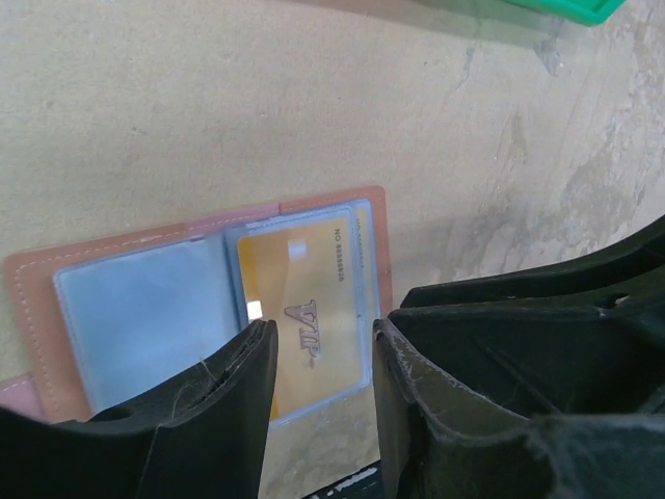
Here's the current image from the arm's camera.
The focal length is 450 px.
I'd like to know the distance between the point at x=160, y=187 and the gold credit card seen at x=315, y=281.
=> Around 3.0 in.
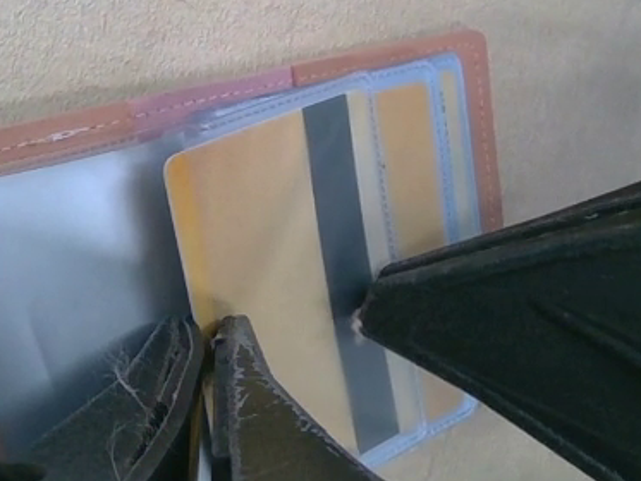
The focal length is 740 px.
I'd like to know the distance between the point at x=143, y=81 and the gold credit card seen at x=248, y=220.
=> Around 1.4 in.
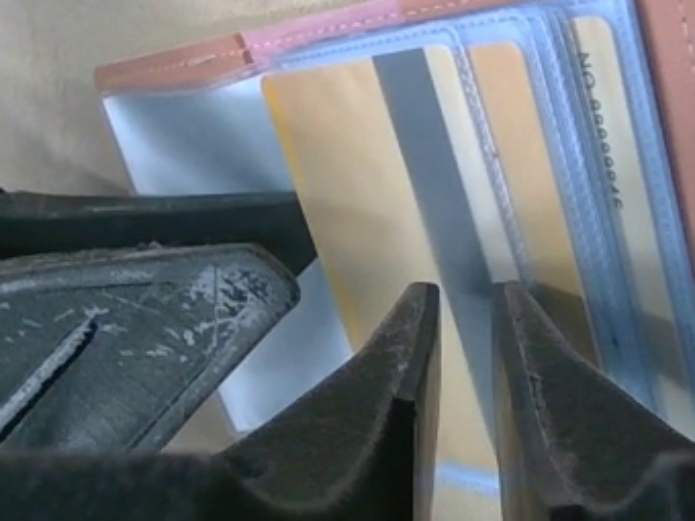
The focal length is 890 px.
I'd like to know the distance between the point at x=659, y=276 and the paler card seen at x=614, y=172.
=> Around 0.7 in.
